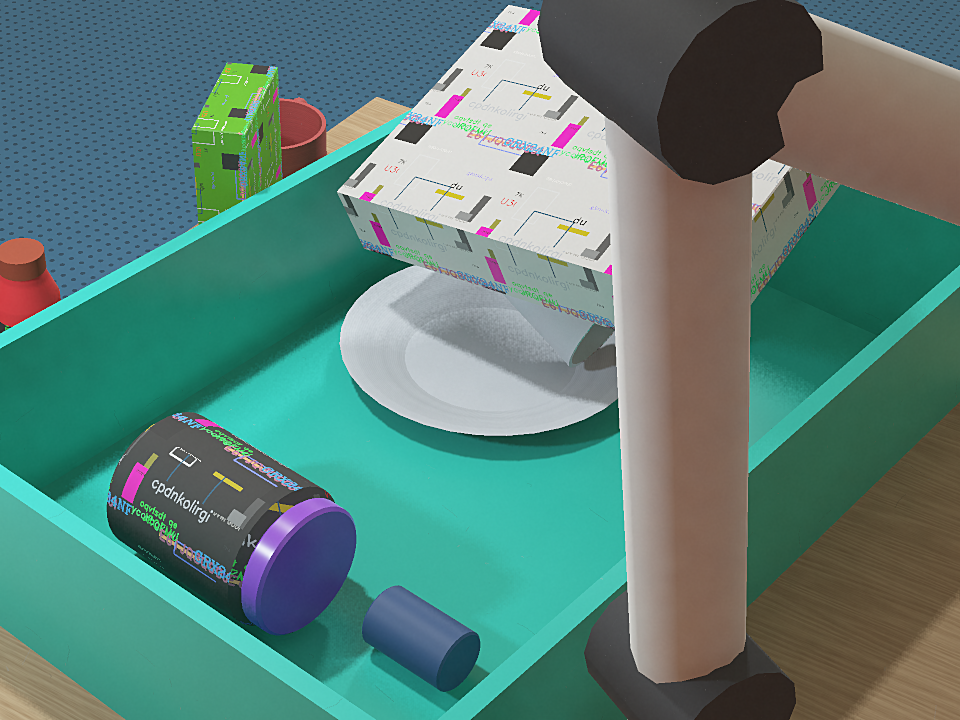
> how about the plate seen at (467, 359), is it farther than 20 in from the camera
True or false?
True
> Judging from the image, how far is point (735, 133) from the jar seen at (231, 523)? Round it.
Approx. 20 in
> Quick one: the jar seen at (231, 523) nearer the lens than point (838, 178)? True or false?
False
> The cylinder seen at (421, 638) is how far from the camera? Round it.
Approx. 40 in
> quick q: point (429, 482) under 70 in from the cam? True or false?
True
